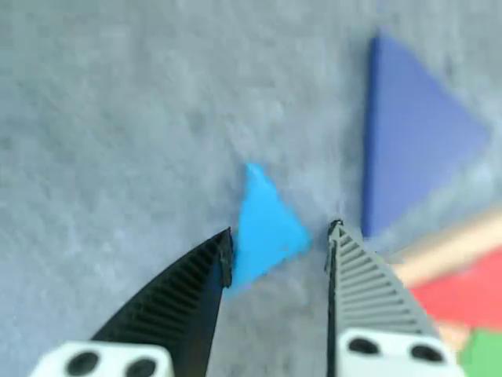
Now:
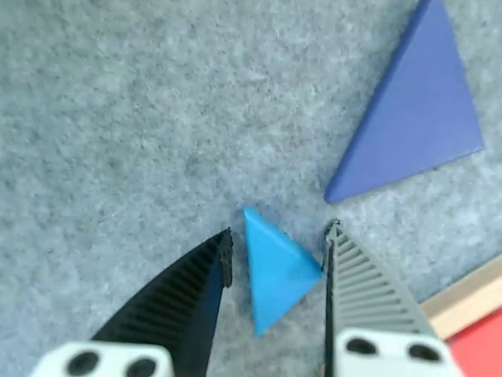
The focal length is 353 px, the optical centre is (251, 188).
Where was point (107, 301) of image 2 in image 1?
[98, 260]
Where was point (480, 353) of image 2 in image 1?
[469, 295]
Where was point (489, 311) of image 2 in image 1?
[476, 252]
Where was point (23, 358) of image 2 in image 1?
[19, 321]
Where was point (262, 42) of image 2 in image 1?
out of view
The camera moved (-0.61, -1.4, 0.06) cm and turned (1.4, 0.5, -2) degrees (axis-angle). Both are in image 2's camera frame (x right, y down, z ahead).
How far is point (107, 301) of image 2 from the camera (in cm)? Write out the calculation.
In image 1: (98, 260)
Lens distortion: small
With the camera's turn undone = (98, 260) rotated by (-1.4, -0.5, 2) degrees = (91, 264)
Disparity in y = 264 − 301 = -37 px
Pixels from centre = 264 − 188 = 76 px
Depth = (focal length × move down − pixels from centre × move ahead) / disparity = (353 × (-1.4) − 76 × 0.06) / (-37) = (-494.2 − 4.56) / (-37) = -498.76 / (-37) = 13.5 cm
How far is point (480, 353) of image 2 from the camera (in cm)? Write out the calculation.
In image 1: (469, 295)
Lens distortion: small
With the camera's turn undone = (469, 295) rotated by (-1.4, -0.5, 2) degrees = (462, 311)
Disparity in y = 311 − 353 = -42 px
Pixels from centre = 311 − 188 = 123 px
Depth = (focal length × move down − pixels from centre × move ahead) / disparity = (353 × (-1.4) − 123 × 0.06) / (-42) = (-494.2 − 7.38) / (-42) = -501.58 / (-42) = 11.9 cm
